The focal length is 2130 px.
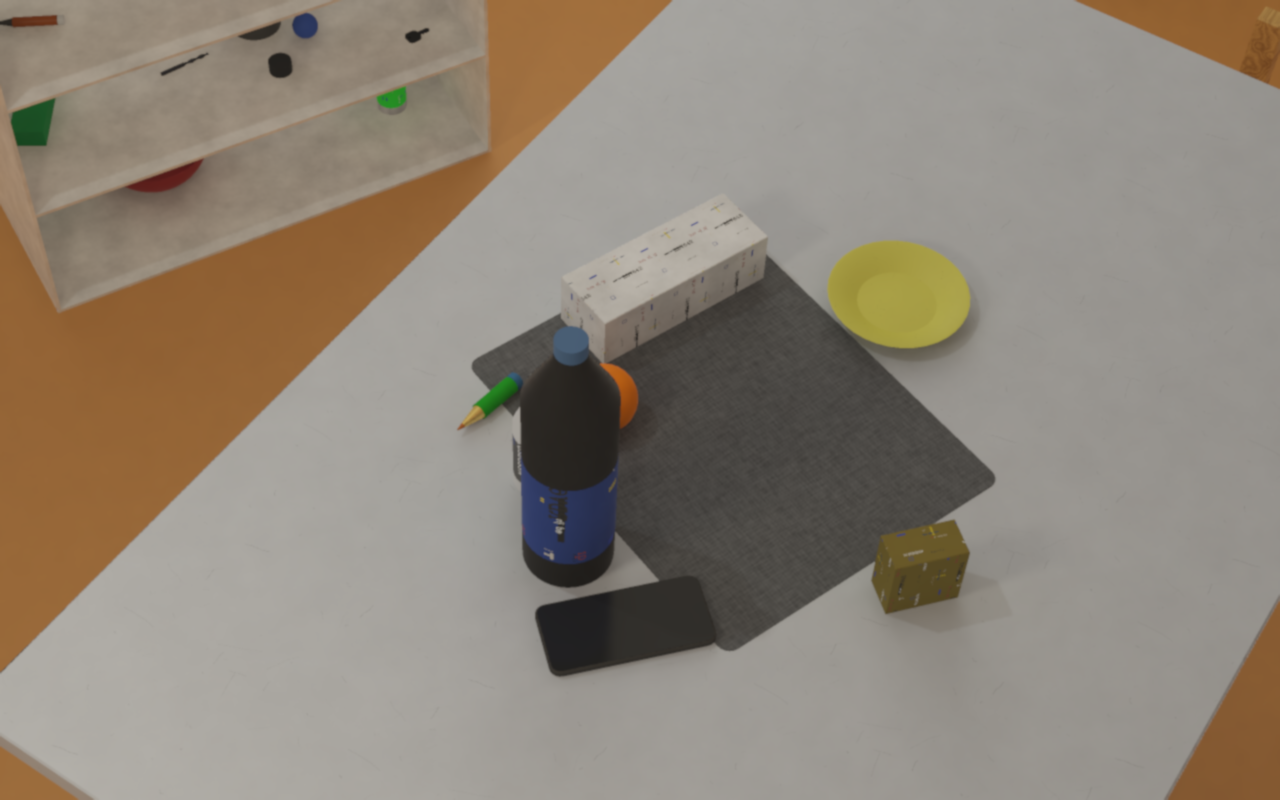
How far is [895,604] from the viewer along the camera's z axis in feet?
6.538

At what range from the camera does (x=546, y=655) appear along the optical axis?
1953mm

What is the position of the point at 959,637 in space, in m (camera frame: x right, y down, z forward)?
(0.298, 0.222, 1.990)

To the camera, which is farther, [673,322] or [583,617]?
[673,322]

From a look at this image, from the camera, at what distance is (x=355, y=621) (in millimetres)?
1978

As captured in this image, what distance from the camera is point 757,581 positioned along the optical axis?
2.020 meters

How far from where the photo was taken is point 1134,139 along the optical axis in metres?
2.411

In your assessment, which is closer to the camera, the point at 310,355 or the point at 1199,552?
the point at 1199,552

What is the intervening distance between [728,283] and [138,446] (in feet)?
3.893

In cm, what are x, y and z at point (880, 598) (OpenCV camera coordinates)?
(22.6, 18.7, 200.7)

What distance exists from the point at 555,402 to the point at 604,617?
261 millimetres

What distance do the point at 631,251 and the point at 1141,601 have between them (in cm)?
61.7

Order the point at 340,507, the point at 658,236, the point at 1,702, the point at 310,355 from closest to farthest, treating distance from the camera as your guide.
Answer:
the point at 1,702 < the point at 340,507 < the point at 658,236 < the point at 310,355

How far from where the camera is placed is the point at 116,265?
10.736 ft

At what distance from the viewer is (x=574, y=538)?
194.6 cm

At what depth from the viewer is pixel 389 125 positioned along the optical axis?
3482 millimetres

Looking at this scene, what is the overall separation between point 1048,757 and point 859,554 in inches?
10.50
